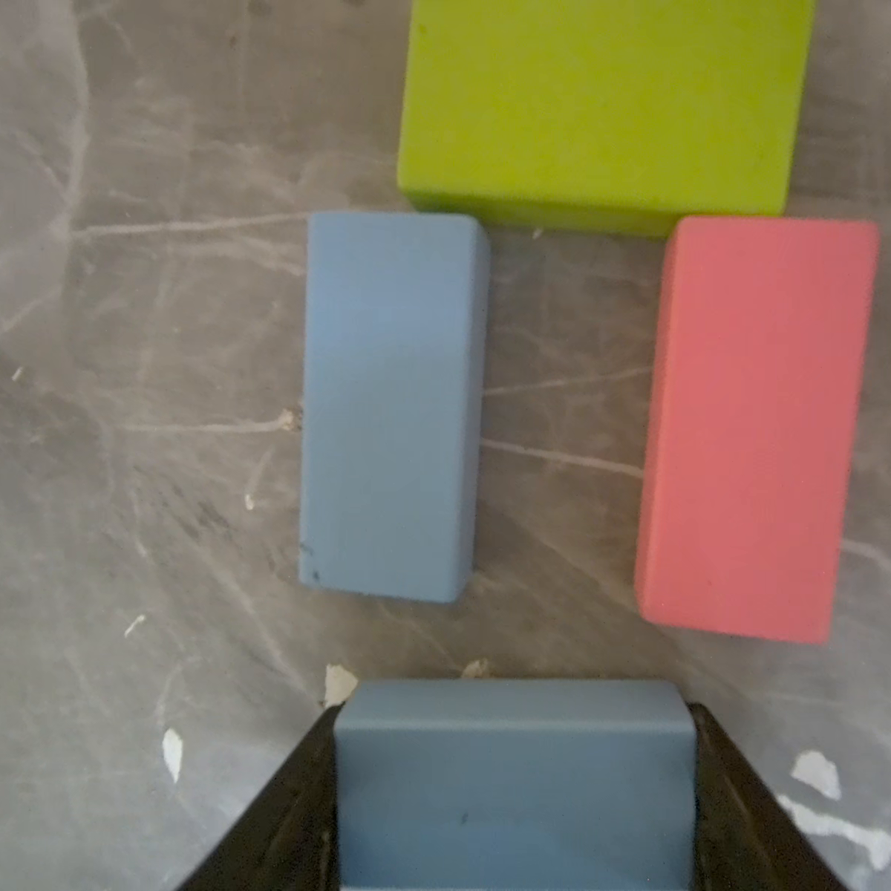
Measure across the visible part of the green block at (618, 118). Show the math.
True size ≈ 5.2 cm
Edge pixels: (402, 118), (797, 118)
Size in the image = 797 − 402 = 395 px
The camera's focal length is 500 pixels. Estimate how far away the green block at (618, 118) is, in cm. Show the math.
Depth = focal length × true size / size in the image = 500 × 5.2 / 395 = 6.6 cm
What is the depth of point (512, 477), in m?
0.09
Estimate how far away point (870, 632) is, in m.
0.08
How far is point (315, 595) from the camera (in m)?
0.09
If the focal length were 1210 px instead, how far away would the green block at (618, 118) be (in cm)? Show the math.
Depth = focal length × true size / size in the image = 1210 × 5.2 / 395 = 15.9 cm
